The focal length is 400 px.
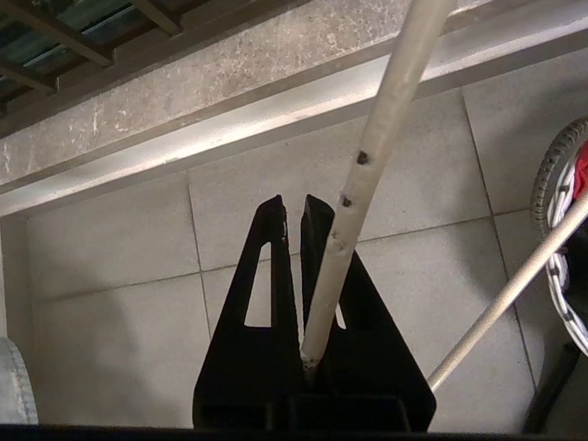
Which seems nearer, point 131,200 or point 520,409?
point 520,409

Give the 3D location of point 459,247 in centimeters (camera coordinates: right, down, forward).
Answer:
(29.5, 4.8, 74.2)

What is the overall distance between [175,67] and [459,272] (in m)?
0.602

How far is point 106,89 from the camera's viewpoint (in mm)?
648

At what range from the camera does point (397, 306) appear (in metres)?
0.774

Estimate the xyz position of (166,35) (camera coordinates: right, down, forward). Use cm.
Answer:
(-18.4, -26.8, 56.0)

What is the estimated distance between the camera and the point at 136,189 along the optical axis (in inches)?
38.54

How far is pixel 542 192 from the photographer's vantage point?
36.5 cm

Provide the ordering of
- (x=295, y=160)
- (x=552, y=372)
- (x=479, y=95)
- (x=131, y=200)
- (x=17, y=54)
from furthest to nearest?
(x=131, y=200), (x=295, y=160), (x=479, y=95), (x=552, y=372), (x=17, y=54)

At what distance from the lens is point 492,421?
2.322 feet

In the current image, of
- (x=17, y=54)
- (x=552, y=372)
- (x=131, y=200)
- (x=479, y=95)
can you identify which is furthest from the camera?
(x=131, y=200)

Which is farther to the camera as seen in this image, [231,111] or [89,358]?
[89,358]

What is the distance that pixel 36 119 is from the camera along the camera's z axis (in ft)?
2.284

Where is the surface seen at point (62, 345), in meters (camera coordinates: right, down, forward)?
(-0.646, 0.349, 1.043)

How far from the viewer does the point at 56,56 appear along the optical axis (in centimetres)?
59.5

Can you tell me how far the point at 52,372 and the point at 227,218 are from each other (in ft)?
2.300

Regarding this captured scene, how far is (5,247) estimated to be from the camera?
1036mm

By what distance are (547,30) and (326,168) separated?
41.5cm

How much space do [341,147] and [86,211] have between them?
0.701m

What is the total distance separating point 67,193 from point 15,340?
45.3 cm

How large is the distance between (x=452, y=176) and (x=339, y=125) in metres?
0.234

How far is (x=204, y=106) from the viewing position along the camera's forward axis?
0.602m

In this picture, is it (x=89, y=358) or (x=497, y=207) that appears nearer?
(x=497, y=207)
